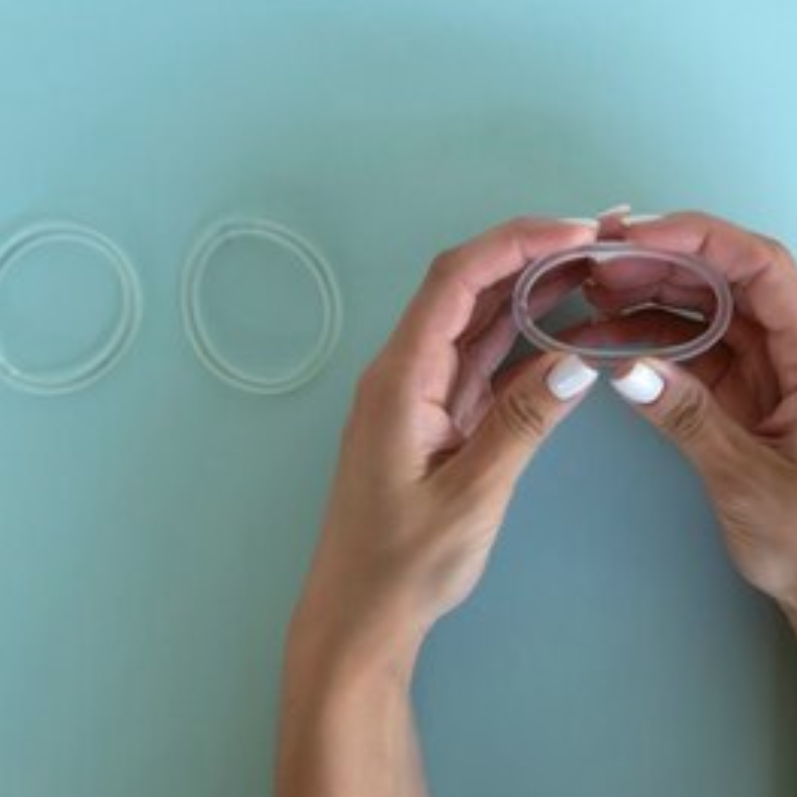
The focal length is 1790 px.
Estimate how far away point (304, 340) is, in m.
0.50
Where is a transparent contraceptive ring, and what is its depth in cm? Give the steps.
Position in the image: (610, 256)
Endpoints: (510, 298), (731, 307)
Size in pixels = √((731 − 510)² + (307 − 298)²) = 221 px
Actual size ≈ 5.7 cm
Depth = focal length × actual size / size in pixels = 1790 × 5.7 / 221 = 46.2 cm
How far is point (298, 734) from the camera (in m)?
0.47
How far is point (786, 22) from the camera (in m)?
0.49
